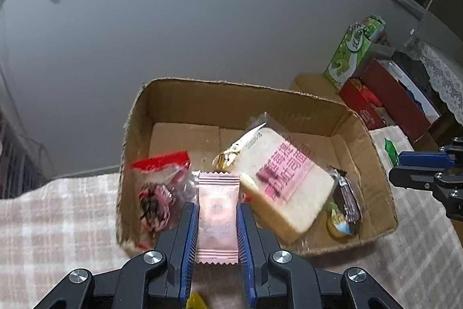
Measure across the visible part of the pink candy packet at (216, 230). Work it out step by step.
Physical span: about 4.7 cm
Edges: (216, 264), (218, 173)
Span in the image = sqrt((218 - 216)^2 + (264 - 173)^2) = 91 px
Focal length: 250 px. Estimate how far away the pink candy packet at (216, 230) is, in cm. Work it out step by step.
Depth = focal length * physical span / span in the image = 250 * 4.7 / 91 = 12.9 cm
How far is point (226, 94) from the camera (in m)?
0.259
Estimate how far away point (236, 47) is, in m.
0.655
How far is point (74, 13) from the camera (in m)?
0.411
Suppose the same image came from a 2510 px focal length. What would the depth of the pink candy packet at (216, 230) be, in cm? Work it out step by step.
Depth = focal length * physical span / span in the image = 2510 * 4.7 / 91 = 129.6 cm
